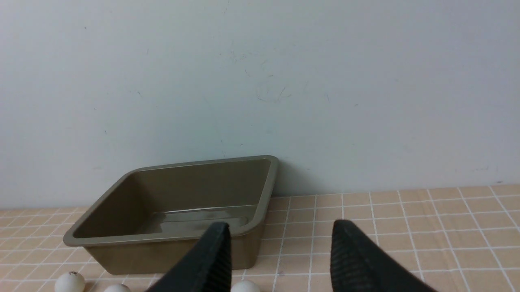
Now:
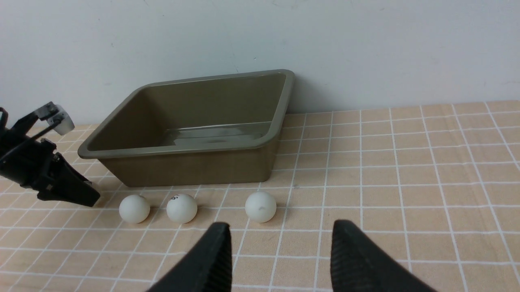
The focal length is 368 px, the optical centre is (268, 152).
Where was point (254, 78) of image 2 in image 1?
[240, 164]
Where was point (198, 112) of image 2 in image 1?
[185, 195]
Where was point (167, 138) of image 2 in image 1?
[153, 222]
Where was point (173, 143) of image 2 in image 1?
[159, 228]
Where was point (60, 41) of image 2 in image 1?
[55, 128]
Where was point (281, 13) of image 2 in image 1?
[266, 107]
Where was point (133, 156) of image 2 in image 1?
[118, 244]
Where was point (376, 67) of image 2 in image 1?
[354, 154]
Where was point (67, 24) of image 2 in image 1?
[64, 113]
